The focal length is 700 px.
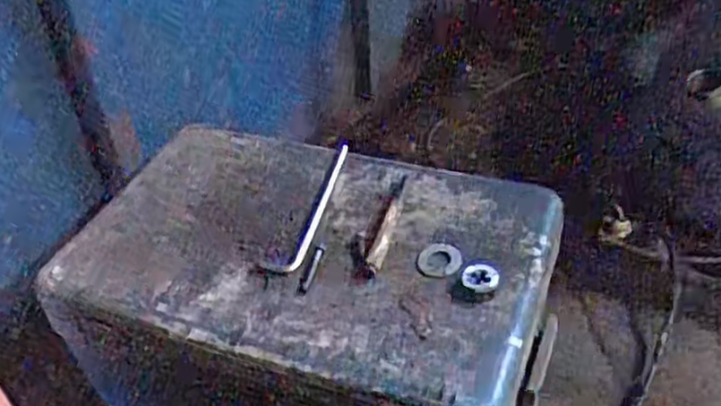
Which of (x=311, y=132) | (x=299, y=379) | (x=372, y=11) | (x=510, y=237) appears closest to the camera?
(x=372, y=11)

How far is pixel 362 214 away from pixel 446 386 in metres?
0.236

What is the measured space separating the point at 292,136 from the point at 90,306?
277 millimetres

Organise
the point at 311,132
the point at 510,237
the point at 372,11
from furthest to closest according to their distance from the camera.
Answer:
the point at 311,132
the point at 510,237
the point at 372,11

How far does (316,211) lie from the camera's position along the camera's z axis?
2.503 ft

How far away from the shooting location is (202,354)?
0.655 meters

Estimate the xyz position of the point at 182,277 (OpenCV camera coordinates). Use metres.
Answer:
(-0.180, 0.075, 0.704)

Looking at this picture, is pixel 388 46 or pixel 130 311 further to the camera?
pixel 130 311

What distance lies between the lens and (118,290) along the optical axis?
692mm

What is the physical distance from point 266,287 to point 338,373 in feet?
0.434

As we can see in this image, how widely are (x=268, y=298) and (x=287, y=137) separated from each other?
201mm

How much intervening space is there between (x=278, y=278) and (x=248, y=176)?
6.30 inches

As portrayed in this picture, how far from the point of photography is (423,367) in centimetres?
59.7

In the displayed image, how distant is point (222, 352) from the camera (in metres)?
0.643

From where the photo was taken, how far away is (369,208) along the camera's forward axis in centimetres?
75.5

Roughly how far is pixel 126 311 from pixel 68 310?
76 mm

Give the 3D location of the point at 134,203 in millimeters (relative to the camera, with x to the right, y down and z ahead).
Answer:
(-259, 0, 802)

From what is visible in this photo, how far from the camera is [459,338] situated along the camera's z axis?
0.617m

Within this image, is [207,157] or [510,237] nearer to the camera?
[510,237]

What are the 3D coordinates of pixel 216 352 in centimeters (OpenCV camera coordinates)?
(-13.3, 13.8, 64.5)

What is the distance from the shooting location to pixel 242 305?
670 millimetres

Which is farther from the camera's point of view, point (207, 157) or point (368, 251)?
point (207, 157)

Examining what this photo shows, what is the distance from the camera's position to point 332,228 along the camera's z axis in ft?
2.495
